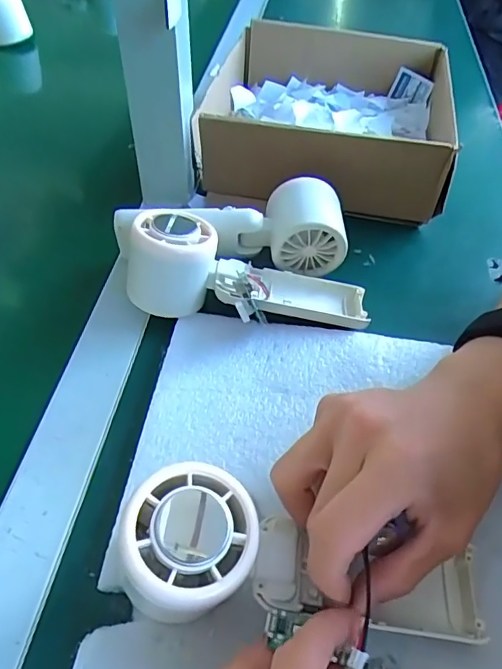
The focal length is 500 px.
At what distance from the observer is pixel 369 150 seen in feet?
1.270

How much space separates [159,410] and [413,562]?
0.157 m

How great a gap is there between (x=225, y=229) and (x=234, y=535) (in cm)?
22.4

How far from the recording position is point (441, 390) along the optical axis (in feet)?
0.789

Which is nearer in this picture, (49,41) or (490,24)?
(49,41)

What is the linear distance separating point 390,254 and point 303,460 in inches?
9.50

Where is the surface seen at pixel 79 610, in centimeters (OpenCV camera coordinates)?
(-8.1, 13.0, 23.6)

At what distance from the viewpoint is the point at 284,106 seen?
487mm

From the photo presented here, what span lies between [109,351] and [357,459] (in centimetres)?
19.2

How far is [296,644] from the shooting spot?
0.179 metres

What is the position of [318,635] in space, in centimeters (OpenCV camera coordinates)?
(2.5, 11.0, 18.3)

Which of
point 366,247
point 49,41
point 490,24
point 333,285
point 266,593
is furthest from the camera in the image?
point 490,24

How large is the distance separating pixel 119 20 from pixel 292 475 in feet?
0.999

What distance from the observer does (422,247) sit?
16.34 inches

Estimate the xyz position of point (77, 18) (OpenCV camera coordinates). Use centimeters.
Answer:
(-27.3, -49.9, 80.1)

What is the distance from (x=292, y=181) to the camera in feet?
1.225

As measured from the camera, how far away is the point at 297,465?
222 millimetres

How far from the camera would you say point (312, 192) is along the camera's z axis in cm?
37.5

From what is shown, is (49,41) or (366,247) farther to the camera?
(49,41)

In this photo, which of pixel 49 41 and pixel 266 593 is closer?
pixel 266 593

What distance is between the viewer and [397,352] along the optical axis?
0.329 metres

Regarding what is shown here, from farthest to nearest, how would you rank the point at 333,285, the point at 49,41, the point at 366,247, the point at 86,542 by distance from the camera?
1. the point at 49,41
2. the point at 366,247
3. the point at 333,285
4. the point at 86,542

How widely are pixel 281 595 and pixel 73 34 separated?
891mm
